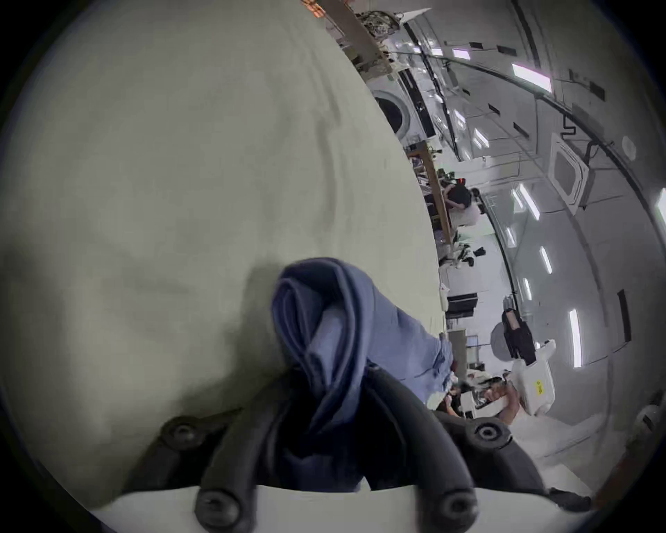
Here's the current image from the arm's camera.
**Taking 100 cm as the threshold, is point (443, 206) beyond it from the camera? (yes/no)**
Yes

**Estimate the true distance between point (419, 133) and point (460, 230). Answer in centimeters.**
About 353.7 cm

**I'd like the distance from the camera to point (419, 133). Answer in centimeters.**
About 119.6 cm

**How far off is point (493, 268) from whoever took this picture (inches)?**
About 173.4 in

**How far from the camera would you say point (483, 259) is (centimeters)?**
About 445.9 cm

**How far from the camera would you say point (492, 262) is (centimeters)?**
About 444.9 cm

